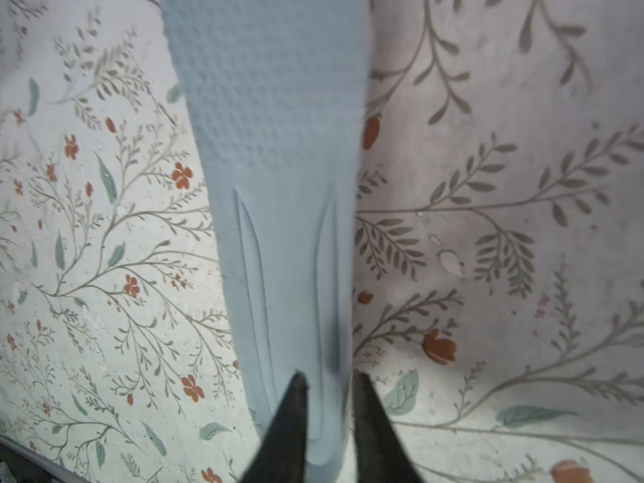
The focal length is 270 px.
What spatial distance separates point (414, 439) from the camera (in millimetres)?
116

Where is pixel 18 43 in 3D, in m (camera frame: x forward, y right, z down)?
(0.190, -0.208, -0.127)

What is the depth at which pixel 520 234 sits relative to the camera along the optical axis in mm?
85

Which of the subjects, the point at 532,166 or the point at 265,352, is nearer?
the point at 532,166

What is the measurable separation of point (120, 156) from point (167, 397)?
0.150 m

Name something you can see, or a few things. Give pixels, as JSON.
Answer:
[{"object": "insole", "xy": [278, 146]}]

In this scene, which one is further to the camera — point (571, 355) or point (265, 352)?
point (265, 352)

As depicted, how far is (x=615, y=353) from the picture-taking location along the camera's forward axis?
81mm

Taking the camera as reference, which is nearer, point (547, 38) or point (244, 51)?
point (547, 38)

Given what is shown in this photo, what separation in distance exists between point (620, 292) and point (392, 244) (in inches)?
2.68

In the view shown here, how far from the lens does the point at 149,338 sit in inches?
7.35

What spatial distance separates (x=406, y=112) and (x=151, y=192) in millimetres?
144

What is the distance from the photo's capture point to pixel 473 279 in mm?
94

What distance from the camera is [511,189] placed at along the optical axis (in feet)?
0.276

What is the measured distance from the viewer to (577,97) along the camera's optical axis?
7.4 cm

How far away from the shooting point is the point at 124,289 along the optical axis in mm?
188

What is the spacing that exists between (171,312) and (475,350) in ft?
0.545

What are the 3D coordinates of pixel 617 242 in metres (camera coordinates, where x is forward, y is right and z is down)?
(0.076, 0.087, 0.000)
